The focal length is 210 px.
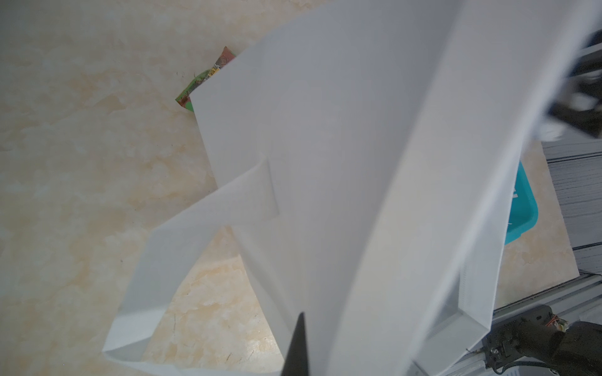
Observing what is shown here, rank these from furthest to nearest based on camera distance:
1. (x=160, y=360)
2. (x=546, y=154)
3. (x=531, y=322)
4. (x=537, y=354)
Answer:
1. (x=546, y=154)
2. (x=531, y=322)
3. (x=537, y=354)
4. (x=160, y=360)

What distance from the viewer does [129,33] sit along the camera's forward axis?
0.357 m

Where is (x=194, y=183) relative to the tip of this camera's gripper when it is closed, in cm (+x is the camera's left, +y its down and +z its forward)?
(18.7, -7.5, 25.1)

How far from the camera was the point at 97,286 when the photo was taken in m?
0.297

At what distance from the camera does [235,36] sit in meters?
0.401

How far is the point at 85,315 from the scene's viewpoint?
0.950ft

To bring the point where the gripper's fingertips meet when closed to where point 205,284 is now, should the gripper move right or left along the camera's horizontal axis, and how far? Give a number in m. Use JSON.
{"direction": "left", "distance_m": 0.162}

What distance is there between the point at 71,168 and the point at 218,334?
0.317 meters

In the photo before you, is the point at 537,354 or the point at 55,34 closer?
the point at 55,34

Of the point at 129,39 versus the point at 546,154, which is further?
the point at 546,154

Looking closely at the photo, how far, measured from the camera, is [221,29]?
39.6 cm

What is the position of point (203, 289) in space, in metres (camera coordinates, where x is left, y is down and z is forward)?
(0.164, 0.132, 0.328)

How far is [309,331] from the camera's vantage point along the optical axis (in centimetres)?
6.5

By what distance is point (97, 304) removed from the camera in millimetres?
294

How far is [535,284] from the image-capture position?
49.1 cm

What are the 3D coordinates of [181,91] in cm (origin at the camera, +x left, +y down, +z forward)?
(21.9, -17.4, 36.3)

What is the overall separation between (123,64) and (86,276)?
31.5 cm

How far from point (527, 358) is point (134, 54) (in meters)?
0.922

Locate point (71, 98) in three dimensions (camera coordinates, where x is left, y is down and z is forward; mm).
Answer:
(363, -146, 323)

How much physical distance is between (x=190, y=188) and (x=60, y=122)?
202mm

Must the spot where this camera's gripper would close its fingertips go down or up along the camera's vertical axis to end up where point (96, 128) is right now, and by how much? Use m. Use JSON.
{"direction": "up", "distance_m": 0.153}

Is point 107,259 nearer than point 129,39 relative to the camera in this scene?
Yes

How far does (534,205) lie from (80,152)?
769 mm

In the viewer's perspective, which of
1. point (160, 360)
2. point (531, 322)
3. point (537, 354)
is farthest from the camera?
point (531, 322)

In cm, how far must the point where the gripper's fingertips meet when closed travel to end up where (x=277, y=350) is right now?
30.8

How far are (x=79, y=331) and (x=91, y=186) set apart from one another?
0.615ft

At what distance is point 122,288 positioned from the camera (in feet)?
0.996
